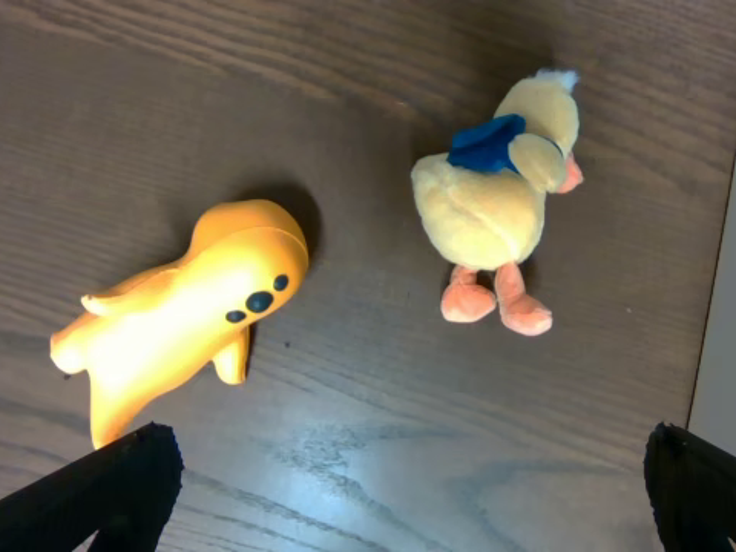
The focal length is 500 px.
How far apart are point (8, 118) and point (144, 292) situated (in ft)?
0.586

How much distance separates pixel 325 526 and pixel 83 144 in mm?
281

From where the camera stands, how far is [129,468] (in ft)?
0.276

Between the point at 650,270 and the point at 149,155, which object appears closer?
the point at 650,270

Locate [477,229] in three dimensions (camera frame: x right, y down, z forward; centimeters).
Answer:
(5.6, -2.4, 25.0)

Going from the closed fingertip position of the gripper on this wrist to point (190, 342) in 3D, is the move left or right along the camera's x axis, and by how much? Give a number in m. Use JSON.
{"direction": "left", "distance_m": 0.096}

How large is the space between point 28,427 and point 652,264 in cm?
40.0

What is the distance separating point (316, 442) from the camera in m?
0.309

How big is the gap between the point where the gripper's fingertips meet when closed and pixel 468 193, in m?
0.175

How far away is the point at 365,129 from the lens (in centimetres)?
31.4

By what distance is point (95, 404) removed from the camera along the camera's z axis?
25.9 centimetres

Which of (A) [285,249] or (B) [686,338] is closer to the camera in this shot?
(A) [285,249]

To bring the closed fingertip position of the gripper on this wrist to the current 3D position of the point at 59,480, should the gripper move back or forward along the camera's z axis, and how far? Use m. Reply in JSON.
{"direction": "back", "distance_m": 0.022}

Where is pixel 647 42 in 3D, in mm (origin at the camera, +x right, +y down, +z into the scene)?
(180, -151, 305)

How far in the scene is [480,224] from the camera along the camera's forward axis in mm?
248

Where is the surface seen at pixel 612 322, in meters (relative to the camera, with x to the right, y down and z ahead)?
(0.153, 0.029, 0.300)

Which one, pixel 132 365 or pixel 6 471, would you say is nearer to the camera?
pixel 132 365

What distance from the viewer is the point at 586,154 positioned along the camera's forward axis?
30.5cm

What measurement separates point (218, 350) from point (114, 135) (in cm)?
15.8

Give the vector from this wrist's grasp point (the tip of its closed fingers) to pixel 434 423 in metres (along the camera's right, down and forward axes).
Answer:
(0.035, 0.058, 0.210)

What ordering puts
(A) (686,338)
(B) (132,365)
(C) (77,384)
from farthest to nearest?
(C) (77,384) > (A) (686,338) > (B) (132,365)

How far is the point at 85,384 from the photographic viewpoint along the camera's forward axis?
1.046 feet

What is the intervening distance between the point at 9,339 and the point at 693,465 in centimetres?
36.8

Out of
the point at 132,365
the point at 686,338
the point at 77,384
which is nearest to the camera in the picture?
the point at 132,365

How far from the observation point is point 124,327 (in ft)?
0.822

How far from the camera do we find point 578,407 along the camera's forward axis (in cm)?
30.0

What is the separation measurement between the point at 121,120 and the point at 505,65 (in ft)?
0.802
